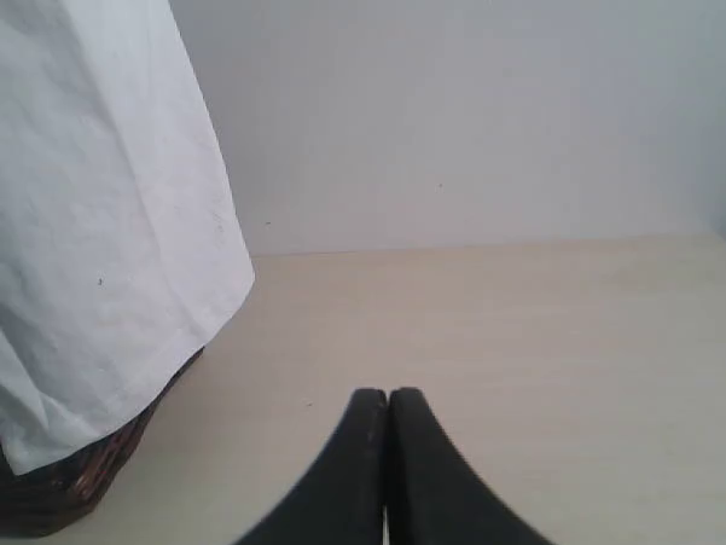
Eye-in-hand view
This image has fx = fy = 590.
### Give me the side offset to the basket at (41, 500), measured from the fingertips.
201 millimetres to the left.

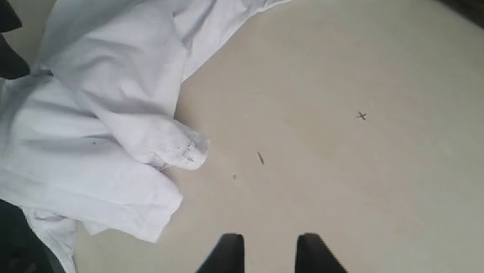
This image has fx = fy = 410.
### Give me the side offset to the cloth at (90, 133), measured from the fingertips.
168 millimetres to the left.

